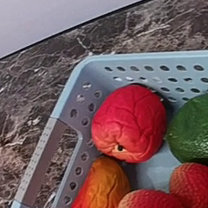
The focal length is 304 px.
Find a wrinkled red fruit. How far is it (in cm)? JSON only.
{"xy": [128, 121], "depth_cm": 23.9}
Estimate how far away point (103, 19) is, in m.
0.470
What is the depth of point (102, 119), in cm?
24.8
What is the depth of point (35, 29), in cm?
55.3
